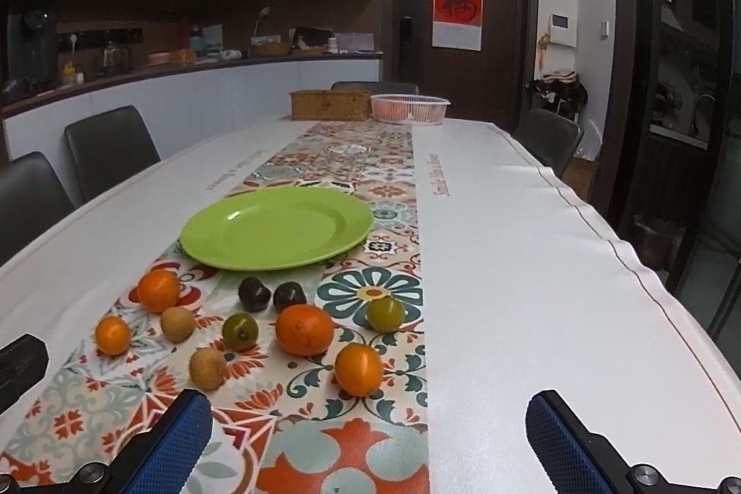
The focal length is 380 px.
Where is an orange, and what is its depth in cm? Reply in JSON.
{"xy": [303, 328], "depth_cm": 24.9}
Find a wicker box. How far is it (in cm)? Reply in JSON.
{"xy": [309, 104], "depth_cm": 116.0}
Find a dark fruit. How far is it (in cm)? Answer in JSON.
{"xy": [255, 295], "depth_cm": 30.3}
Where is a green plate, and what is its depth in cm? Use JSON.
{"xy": [269, 228], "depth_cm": 43.8}
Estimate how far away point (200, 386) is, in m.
0.227
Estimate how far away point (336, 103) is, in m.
1.151
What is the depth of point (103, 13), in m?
1.205
